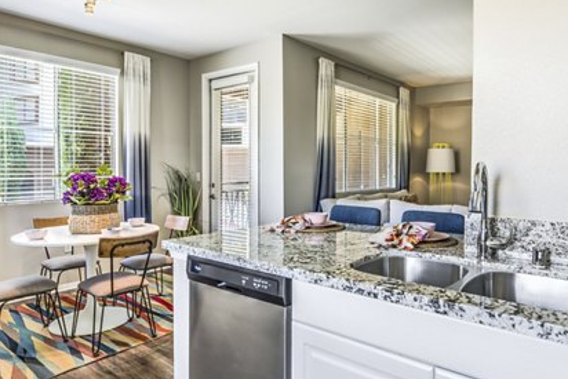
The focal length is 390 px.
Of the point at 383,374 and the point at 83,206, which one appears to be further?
the point at 83,206

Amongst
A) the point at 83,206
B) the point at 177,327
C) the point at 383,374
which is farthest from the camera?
the point at 83,206

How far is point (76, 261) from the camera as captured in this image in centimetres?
360

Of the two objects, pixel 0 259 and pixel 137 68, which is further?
pixel 137 68

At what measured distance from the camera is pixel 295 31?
13.2 ft

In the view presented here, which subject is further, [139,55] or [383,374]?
[139,55]

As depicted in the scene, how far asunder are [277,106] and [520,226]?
3143mm

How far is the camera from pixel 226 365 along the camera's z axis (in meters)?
1.68

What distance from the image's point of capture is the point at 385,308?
117cm

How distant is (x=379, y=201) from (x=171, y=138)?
2.75 meters

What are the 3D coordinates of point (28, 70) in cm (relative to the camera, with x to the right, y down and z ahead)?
(-244, -115, 392)

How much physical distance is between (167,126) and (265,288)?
3.96m

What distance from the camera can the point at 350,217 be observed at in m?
2.75

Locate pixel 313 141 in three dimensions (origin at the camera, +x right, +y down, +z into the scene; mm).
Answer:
(371, -591, 4669)

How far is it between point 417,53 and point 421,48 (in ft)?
0.60

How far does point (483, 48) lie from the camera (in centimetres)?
153

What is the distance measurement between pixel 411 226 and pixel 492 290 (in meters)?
0.46

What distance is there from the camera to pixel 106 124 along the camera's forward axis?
4.48 meters

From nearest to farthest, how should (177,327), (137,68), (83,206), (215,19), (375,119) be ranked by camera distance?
(177,327), (83,206), (215,19), (137,68), (375,119)

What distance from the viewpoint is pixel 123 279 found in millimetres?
3020

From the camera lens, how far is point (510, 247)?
1.49 m

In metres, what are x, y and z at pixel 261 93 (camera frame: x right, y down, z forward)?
(-0.25, -1.10, 4.40)

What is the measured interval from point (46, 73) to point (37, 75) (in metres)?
0.08
